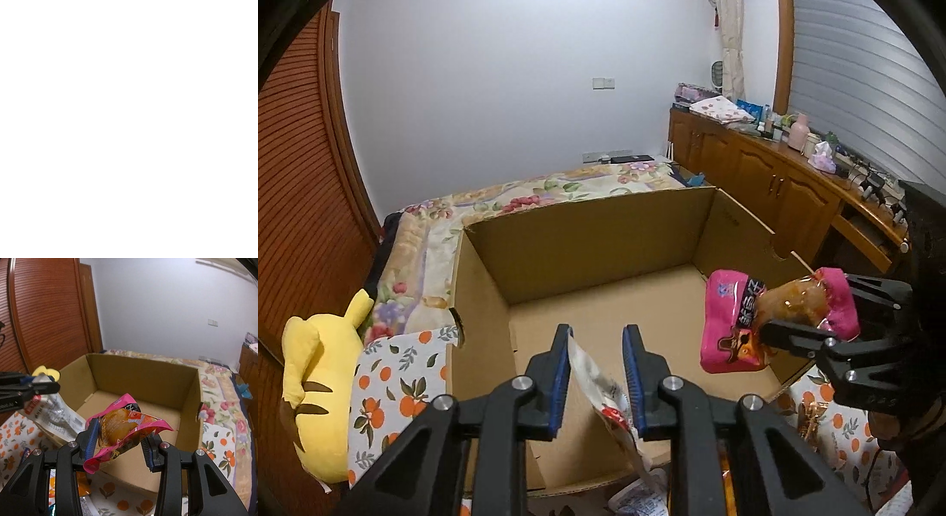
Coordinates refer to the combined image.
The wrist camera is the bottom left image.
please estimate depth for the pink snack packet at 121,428 8.6cm
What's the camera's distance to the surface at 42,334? 68.7cm
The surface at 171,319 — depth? 156.6cm
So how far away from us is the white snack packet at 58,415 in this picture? 17.0cm
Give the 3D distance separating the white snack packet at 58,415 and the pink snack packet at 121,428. 13.8cm
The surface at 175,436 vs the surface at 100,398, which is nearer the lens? the surface at 175,436
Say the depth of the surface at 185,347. 173.7cm
